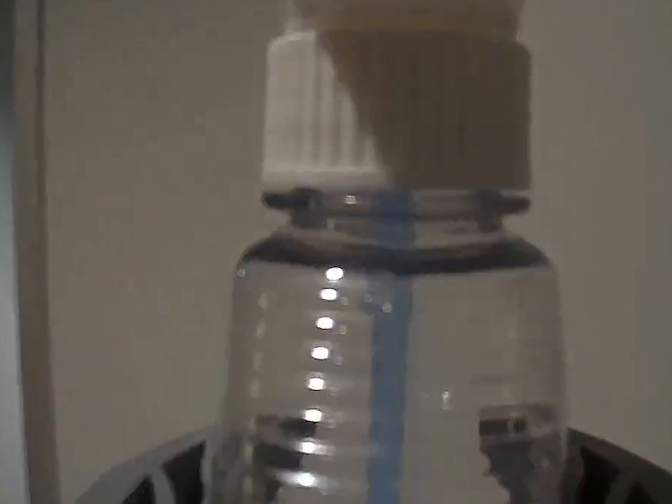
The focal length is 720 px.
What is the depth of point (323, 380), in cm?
8.4
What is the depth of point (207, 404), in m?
0.646
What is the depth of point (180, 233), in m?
0.670
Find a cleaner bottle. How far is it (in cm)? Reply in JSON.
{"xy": [392, 446], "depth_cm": 8.2}
